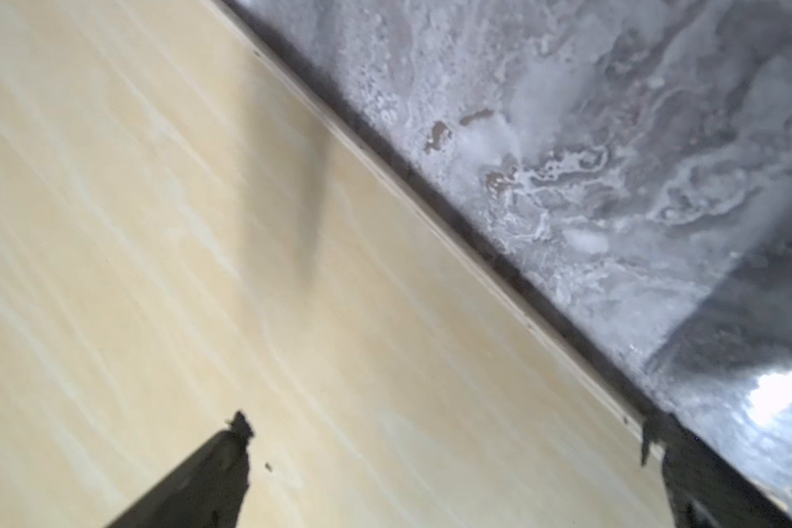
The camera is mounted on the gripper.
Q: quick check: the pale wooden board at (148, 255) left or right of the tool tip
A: Left
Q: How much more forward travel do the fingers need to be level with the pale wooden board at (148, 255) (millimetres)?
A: About 76 millimetres
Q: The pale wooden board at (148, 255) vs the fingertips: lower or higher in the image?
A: Higher
